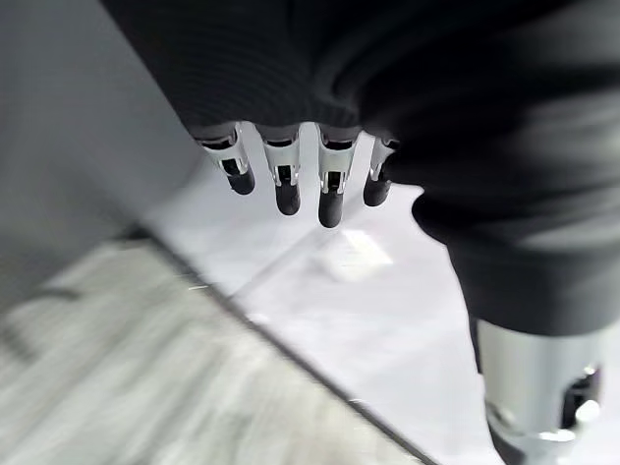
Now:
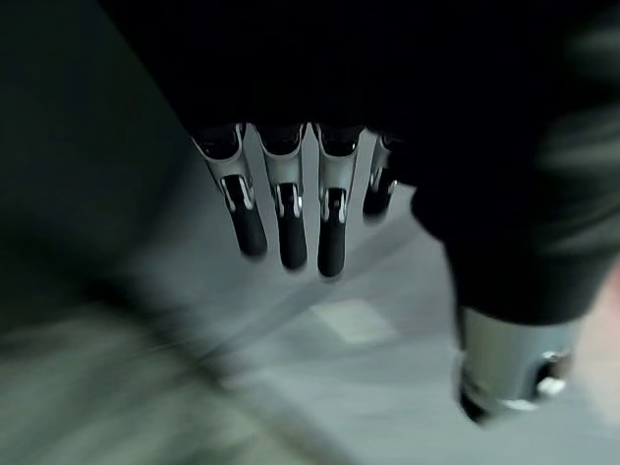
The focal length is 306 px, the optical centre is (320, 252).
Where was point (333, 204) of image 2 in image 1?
on the gripper
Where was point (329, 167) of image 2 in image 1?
on the gripper
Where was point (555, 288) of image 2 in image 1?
on the gripper
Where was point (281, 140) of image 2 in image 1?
on the gripper
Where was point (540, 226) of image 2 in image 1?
on the gripper
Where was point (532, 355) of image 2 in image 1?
on the gripper
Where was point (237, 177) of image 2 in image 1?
on the gripper
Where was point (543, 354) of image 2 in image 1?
on the gripper
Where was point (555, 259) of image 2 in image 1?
on the gripper
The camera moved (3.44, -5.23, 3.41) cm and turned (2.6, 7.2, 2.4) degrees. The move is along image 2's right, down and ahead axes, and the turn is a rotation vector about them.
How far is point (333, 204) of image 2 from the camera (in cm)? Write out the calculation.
In image 1: it moves with the camera, so can't triangulate
Estimated depth ≈ 15.9 cm
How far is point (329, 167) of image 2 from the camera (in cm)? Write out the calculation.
In image 1: it moves with the camera, so can't triangulate
Estimated depth ≈ 13.6 cm
